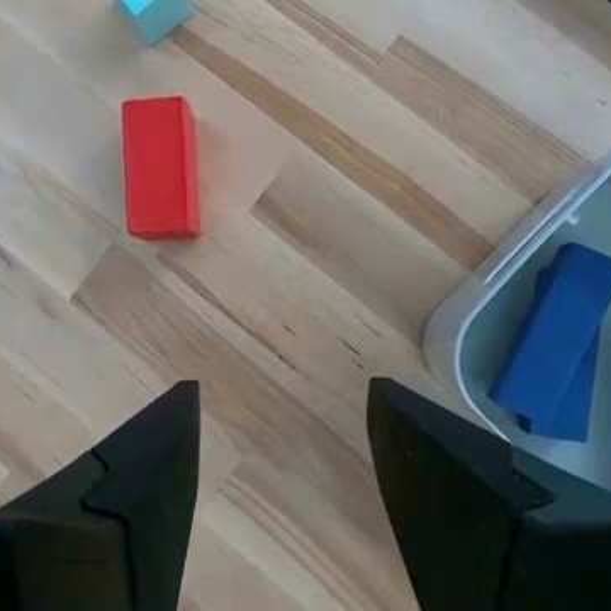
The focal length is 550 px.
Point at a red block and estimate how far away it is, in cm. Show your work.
Position in the image: (156, 165)
Edges: (158, 97), (163, 238)
Size in pixels = √((163 - 158)² + (238 - 97)²) = 141 px
Real size ≈ 6.3 cm
Distance from the camera = focal length · real size / size in pixels = 550 · 6.3 / 141 = 24.6 cm
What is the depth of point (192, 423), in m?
0.092
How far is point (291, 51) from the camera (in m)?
0.275
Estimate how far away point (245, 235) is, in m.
0.276
